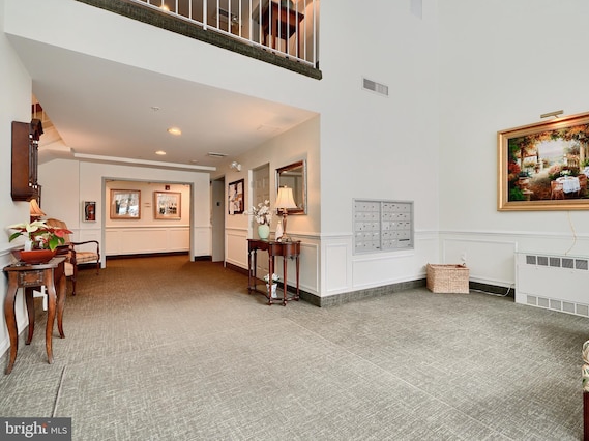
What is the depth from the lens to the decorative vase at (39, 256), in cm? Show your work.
Opposite edges: (19, 255), (55, 253)
Actual span across the line of sight ≈ 29.1 cm
Span in the image = √((55 - 19)² + (255 - 253)²) = 36 px
Focal length ≈ 300 px
Distance from the camera = focal length · actual span / span in the image = 300 · 29.1 / 36 = 242.5 cm
